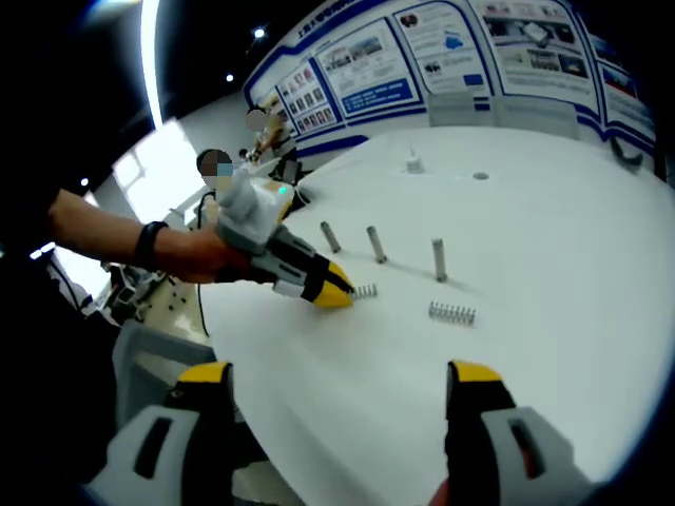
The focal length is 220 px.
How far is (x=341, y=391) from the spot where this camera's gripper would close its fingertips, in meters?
0.097

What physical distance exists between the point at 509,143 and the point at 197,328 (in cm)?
243.9

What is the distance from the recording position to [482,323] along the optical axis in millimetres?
187

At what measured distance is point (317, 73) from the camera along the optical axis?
2115mm

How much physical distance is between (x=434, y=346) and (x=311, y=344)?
5.53 inches

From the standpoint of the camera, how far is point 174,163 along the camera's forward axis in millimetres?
3030

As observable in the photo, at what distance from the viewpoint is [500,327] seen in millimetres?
173

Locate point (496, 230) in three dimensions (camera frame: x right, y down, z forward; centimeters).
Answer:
(23.0, -4.6, 26.8)

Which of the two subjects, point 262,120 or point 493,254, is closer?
point 493,254

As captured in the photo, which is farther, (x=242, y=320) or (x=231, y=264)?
(x=242, y=320)

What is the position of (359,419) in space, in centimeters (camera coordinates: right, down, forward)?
(1.7, 14.5, 16.5)

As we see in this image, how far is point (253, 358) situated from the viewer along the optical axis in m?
0.263

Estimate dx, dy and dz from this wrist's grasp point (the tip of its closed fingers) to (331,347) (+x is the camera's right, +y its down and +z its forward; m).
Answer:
(-0.015, 0.037, 0.114)

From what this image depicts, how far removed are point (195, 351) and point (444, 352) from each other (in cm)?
35.9

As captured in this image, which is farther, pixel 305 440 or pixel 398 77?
pixel 398 77

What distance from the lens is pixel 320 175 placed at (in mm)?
805

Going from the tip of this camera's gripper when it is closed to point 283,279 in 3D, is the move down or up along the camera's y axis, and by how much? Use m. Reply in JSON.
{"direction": "up", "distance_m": 0.042}

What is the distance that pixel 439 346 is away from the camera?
0.628 ft

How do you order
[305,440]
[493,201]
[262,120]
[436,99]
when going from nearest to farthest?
[305,440] → [493,201] → [436,99] → [262,120]

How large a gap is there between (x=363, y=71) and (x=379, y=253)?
8.398ft

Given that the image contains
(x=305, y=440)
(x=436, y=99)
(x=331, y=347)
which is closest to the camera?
(x=305, y=440)

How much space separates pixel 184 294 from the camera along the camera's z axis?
2337 millimetres

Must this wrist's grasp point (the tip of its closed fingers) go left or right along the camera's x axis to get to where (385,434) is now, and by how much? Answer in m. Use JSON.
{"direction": "right", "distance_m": 0.034}

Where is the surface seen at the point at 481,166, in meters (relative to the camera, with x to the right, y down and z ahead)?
(0.343, -0.232, 0.425)

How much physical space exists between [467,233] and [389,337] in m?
0.195

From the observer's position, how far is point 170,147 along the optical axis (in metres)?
2.855

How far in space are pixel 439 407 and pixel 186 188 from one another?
184.30 inches
